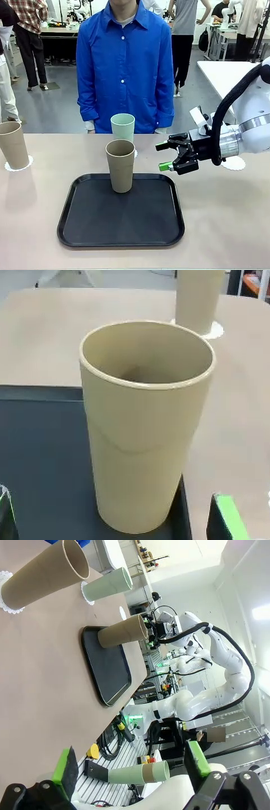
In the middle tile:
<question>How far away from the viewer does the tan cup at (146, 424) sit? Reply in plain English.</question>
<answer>The camera is 8 inches from the tan cup at (146, 424).</answer>
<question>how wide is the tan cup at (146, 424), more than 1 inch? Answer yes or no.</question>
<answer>yes</answer>
